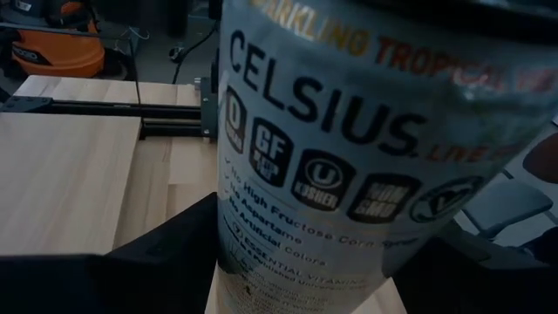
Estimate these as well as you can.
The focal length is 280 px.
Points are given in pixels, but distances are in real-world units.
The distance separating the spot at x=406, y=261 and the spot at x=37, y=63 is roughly 2390 millimeters.
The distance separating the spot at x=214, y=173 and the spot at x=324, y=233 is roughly 439 millimeters.
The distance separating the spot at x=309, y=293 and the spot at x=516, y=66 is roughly 66 millimeters.
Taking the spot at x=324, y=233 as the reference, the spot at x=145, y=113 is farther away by 477 millimeters.
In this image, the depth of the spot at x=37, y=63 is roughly 1760 millimeters.
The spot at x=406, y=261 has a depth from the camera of 72 millimeters.
